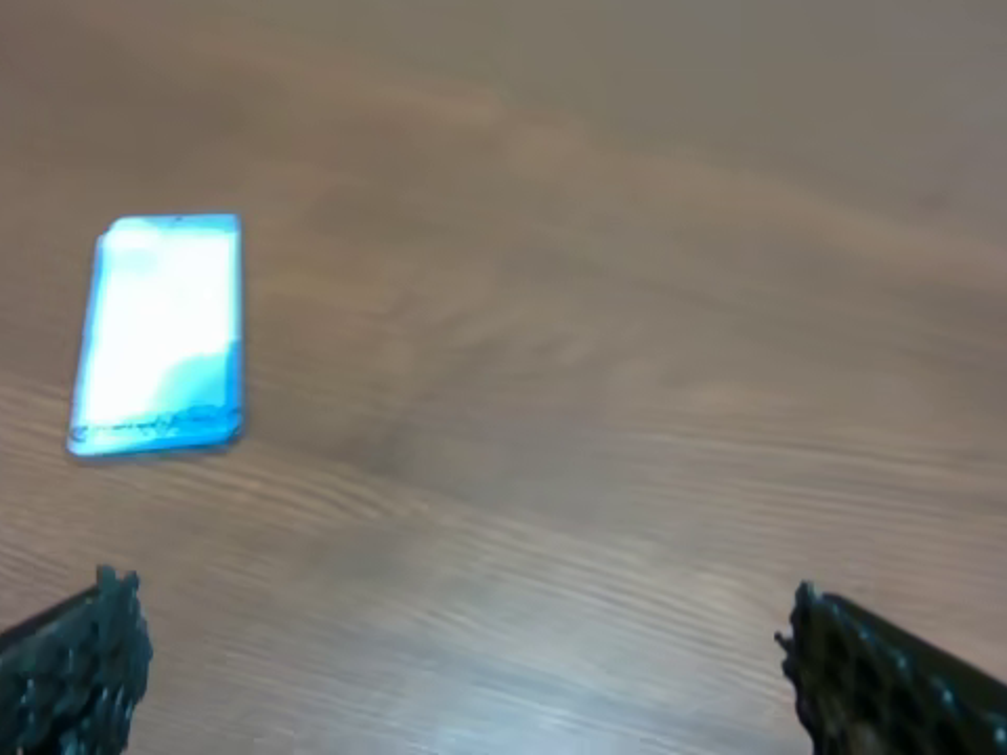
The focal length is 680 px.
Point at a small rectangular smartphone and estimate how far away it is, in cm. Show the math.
Location: (162, 334)
Opposite edges: (82, 336), (244, 336)
Apparent span = 244 − 82 = 162 px
Actual span ≈ 8.3 cm
Depth = focal length × actual span / apparent span = 680 × 8.3 / 162 = 34.8 cm
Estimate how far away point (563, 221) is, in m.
0.472
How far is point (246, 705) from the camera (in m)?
0.273
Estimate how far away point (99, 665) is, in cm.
8.4
